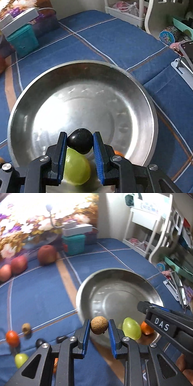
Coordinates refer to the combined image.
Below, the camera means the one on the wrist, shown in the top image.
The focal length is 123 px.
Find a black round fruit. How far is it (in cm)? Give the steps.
Location: (80, 140)
Opposite edges: (75, 150), (87, 129)
Apparent size = sqrt((87 - 75)^2 + (150 - 129)^2) = 24 px
Actual size ≈ 2.3 cm
Distance from the camera = focal length * actual size / apparent size = 123 * 2.3 / 24 = 11.8 cm
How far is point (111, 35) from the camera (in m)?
0.301
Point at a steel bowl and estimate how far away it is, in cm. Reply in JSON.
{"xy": [59, 90], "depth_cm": 23.3}
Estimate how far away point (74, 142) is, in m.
0.110
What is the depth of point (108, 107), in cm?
20.0
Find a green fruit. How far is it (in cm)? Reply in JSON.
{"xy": [76, 168], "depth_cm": 13.3}
